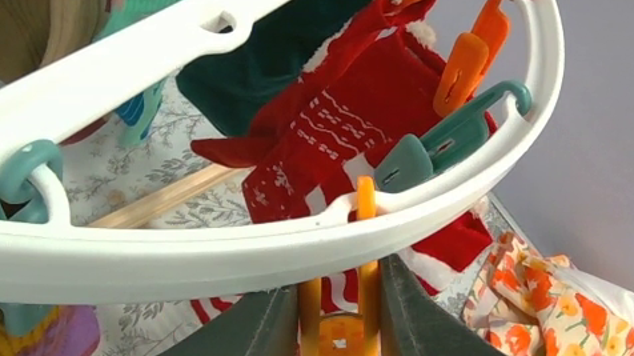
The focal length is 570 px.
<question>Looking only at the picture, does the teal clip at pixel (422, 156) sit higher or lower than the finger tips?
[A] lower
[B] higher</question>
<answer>[B]</answer>
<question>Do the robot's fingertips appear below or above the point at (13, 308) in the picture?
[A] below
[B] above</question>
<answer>[B]</answer>
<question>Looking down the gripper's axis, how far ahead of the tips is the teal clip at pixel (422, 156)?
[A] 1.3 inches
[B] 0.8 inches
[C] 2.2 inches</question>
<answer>[A]</answer>
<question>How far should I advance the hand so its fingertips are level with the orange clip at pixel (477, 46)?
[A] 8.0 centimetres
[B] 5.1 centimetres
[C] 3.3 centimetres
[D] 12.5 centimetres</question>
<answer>[A]</answer>
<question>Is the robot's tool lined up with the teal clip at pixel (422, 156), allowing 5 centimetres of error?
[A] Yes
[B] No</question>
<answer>[A]</answer>
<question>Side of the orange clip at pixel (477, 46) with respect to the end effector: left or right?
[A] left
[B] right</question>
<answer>[B]</answer>
